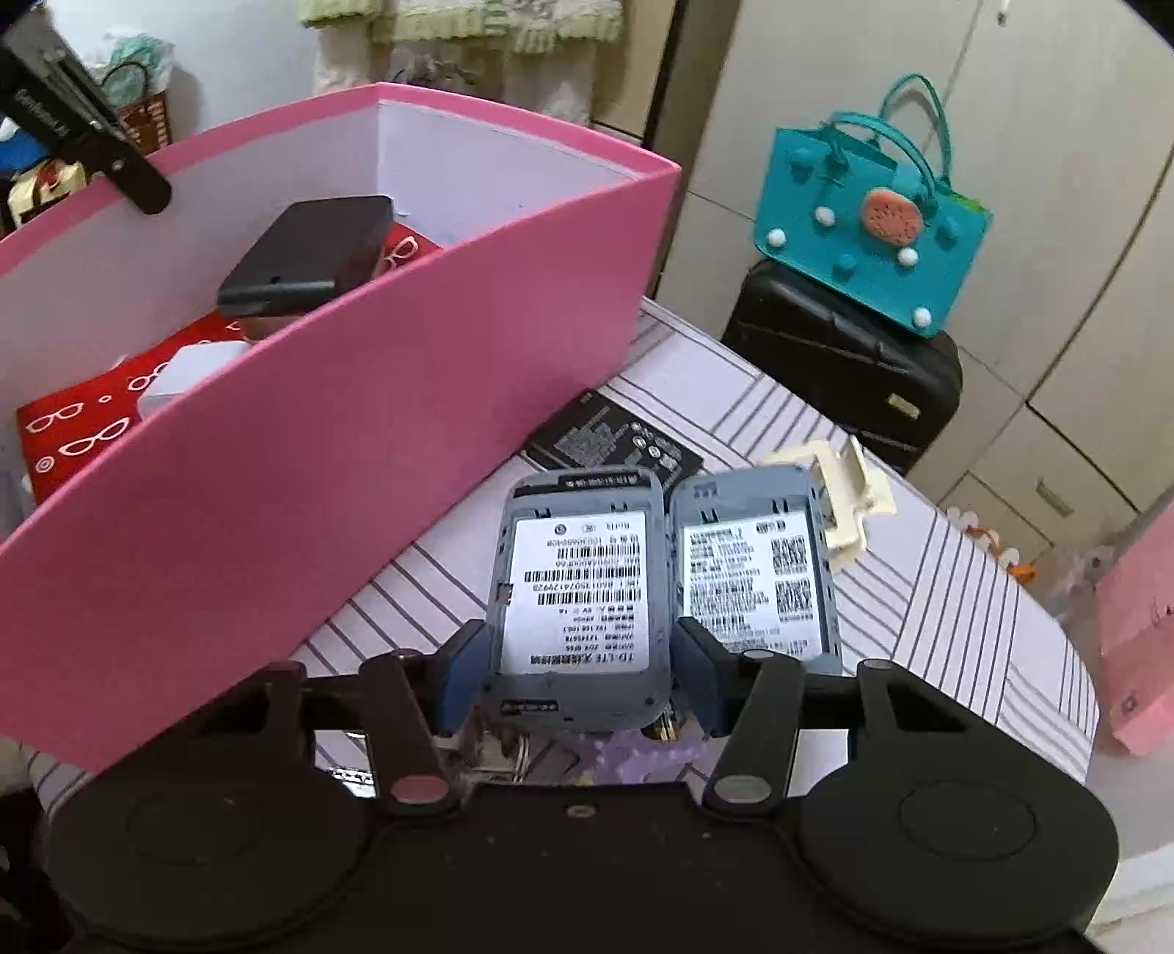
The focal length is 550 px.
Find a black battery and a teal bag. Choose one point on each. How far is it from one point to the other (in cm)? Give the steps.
Black battery: at (610, 448), depth: about 22.9 cm
Teal bag: at (866, 219), depth: about 54.2 cm
Offset across the image: about 47.9 cm
Depth offset = 54.2 - 22.9 = 31.3 cm
Distance = sqrt(offset across the image^2 + depth offset^2) = sqrt(47.9^2 + 31.3^2) = 57.2 cm
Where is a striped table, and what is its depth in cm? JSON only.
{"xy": [953, 602], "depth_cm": 22.6}
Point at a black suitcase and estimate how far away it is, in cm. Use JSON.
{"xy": [842, 360], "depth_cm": 66.3}
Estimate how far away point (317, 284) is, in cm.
18.8
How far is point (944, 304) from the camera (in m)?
0.571
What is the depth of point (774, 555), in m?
0.191
